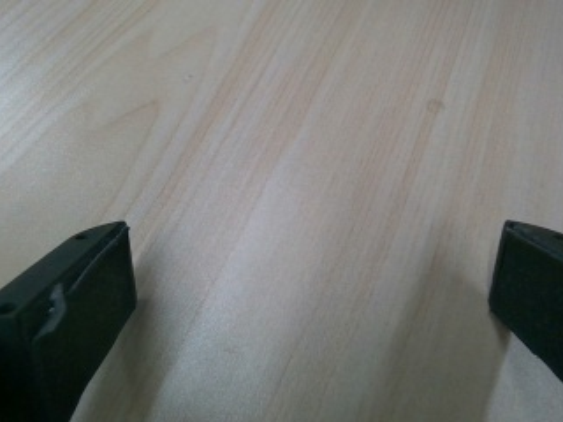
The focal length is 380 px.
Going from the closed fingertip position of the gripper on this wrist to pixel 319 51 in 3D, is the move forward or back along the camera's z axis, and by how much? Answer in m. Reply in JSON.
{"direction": "forward", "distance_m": 0.027}

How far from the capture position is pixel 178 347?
9.3 cm

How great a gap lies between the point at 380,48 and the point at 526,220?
3.09 inches

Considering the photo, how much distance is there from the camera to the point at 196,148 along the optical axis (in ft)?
0.394

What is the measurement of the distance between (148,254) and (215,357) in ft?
0.110

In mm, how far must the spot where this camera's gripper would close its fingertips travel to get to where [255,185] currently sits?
21

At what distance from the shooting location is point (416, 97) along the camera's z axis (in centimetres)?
13.1

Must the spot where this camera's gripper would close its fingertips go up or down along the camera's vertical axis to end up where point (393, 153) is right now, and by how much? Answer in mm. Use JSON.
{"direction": "up", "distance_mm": 25}

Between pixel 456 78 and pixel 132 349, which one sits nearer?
pixel 132 349

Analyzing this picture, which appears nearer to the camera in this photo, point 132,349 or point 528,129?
point 132,349

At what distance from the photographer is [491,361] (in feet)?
0.304

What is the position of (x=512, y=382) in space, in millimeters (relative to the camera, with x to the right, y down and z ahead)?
(54, 40, 90)

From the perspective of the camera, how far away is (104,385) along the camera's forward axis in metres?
0.088

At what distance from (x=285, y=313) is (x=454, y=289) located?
4.5cm

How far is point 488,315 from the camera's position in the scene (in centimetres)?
9.8

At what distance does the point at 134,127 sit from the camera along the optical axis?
12.3cm

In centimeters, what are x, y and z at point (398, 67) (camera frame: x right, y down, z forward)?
(4.2, -5.2, 13.8)

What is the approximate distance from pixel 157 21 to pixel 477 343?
154 mm

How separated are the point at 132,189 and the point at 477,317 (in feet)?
0.332

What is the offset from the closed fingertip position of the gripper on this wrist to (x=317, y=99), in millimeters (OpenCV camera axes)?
(5, -46, 17)

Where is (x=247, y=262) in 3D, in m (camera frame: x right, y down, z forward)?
(-0.009, 0.014, 0.103)

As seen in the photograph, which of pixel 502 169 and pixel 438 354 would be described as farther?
pixel 502 169

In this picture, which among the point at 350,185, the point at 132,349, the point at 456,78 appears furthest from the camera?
the point at 456,78

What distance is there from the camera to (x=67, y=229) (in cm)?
10.7

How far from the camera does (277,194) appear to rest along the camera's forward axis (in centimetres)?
11.3

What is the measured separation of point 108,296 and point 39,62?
4.34 inches

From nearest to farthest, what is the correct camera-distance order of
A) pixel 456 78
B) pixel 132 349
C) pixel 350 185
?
1. pixel 132 349
2. pixel 350 185
3. pixel 456 78
